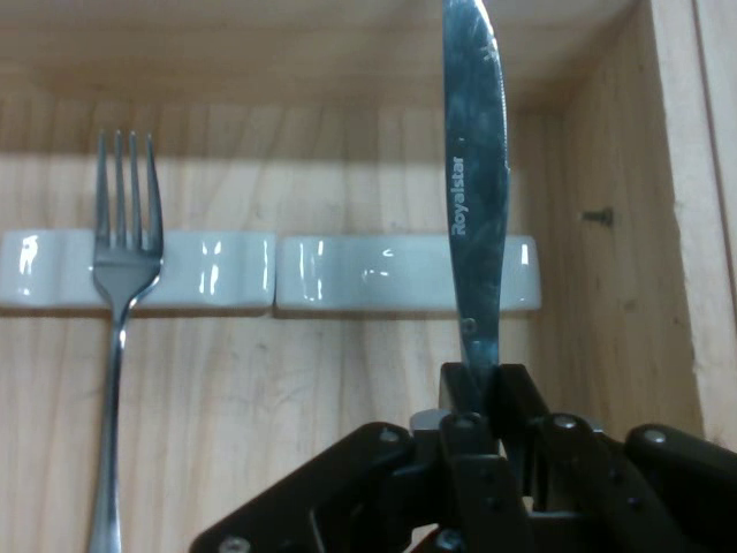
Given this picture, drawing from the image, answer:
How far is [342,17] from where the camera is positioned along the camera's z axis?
0.27 m

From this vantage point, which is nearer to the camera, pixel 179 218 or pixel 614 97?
pixel 614 97

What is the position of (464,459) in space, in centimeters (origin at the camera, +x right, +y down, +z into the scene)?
(1.6, 3.1, 11.7)

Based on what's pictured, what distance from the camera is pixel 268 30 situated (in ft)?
0.89

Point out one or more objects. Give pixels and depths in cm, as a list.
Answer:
- knife (475, 195): 17.8 cm
- fork (121, 301): 28.7 cm

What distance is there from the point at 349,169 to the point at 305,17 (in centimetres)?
7.5

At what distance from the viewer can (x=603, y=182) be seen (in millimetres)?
281

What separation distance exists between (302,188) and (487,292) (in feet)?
0.52

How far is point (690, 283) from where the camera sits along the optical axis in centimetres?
22.0

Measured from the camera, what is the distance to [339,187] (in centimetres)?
31.8

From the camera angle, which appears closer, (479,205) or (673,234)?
(479,205)

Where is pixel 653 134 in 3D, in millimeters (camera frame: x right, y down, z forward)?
(98, -49, 243)

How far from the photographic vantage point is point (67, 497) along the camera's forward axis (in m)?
0.28

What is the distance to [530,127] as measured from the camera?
331mm

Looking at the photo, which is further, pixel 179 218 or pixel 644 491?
pixel 179 218

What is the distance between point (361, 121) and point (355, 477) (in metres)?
0.23

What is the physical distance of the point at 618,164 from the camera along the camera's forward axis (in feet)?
0.88

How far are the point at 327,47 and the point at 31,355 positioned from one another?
17.5 centimetres
